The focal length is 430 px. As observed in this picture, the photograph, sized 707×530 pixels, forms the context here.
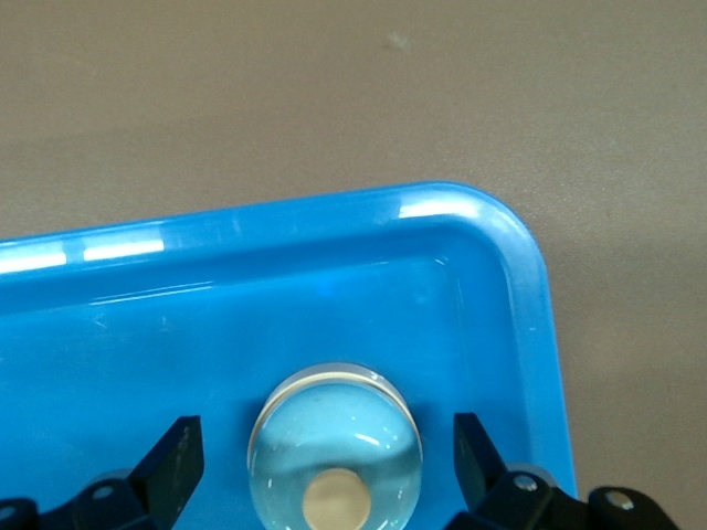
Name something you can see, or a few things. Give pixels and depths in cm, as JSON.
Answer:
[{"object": "tray", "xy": [519, 254], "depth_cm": 14.1}, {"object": "blue bell", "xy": [337, 447], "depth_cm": 13.3}]

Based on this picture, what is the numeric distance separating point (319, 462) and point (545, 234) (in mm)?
122

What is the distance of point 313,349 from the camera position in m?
0.167

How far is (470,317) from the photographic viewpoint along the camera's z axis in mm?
163

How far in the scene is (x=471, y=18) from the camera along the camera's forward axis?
0.172m

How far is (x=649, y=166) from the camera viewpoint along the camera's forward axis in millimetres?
174

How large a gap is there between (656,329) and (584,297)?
3.3 cm

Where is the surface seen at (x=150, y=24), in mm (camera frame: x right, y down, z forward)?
(-81, -96, 168)

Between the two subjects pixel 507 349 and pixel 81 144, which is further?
pixel 81 144

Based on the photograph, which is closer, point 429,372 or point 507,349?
point 507,349

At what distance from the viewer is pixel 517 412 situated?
14.6 centimetres

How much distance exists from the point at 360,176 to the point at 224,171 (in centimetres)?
5.4

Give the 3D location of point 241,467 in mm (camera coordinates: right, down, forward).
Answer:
(-45, 79, 167)

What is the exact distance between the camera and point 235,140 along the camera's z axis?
0.554 ft

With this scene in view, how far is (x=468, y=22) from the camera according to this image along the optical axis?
0.172 meters

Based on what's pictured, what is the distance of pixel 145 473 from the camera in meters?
0.114

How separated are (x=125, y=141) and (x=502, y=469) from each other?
0.574 ft

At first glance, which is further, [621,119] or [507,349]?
[621,119]
